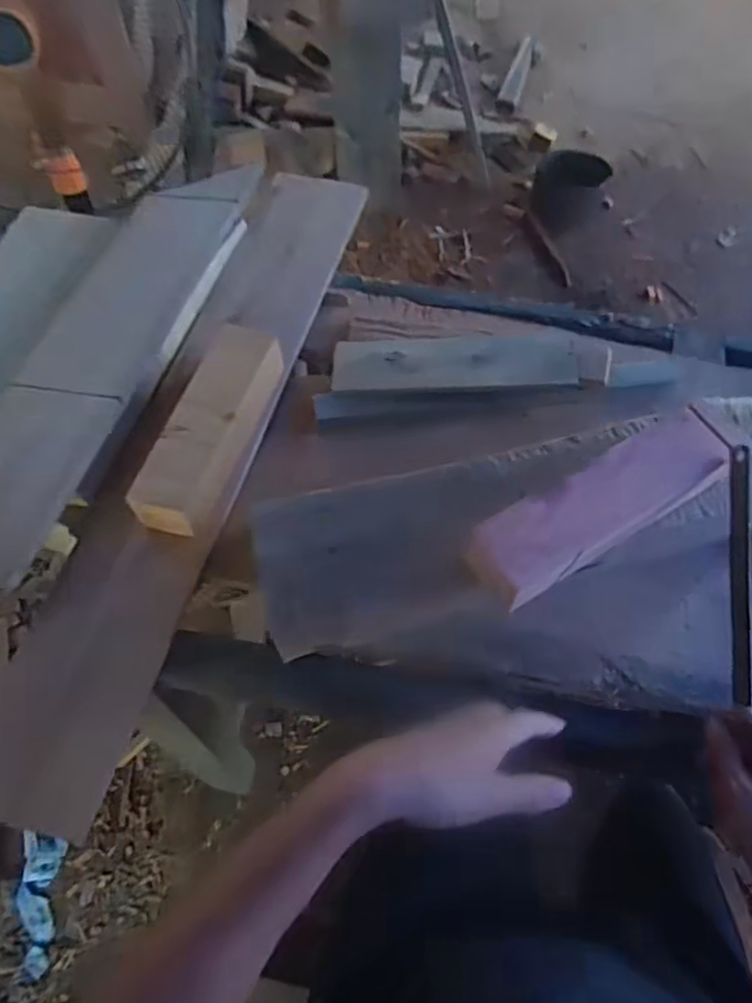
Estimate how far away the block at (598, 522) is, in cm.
51.4
